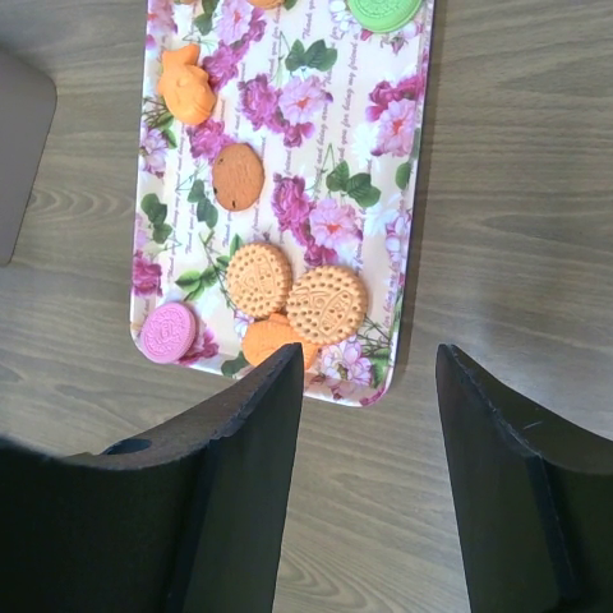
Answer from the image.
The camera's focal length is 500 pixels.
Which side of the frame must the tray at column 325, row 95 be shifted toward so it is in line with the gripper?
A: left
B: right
B
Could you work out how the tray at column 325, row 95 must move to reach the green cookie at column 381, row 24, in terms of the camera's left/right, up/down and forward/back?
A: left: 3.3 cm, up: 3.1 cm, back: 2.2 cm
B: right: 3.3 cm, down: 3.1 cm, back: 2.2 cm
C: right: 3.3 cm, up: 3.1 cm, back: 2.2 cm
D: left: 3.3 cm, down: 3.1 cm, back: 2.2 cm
C
